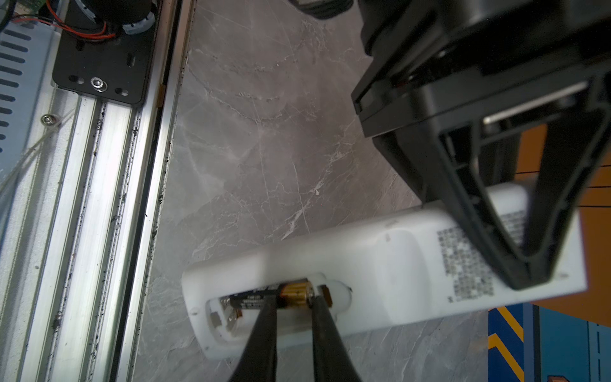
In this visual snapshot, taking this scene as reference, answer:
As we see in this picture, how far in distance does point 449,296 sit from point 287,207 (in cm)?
22.4

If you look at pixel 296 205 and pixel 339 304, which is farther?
pixel 296 205

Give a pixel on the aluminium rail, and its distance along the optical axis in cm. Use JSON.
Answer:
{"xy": [109, 198], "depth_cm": 22.0}

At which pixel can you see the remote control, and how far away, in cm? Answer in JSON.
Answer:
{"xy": [397, 264], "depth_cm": 9.4}

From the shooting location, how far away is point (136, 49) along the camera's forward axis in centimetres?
22.9

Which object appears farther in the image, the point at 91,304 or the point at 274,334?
the point at 91,304

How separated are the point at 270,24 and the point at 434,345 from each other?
1.992ft

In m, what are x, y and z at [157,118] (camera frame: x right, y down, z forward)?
(-0.160, -0.070, 0.244)

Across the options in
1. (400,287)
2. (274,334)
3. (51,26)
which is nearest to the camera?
(274,334)

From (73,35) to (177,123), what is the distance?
0.109 meters

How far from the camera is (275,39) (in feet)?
1.014

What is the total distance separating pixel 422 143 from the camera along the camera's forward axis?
0.070 m

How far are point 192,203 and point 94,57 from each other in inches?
6.49

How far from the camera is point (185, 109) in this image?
25.2 centimetres

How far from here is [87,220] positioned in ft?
0.691

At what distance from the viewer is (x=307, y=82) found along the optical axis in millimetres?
327

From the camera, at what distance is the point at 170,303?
0.770 ft

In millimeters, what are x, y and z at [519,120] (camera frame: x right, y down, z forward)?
(73, -20, 70)

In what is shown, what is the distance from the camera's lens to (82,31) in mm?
206
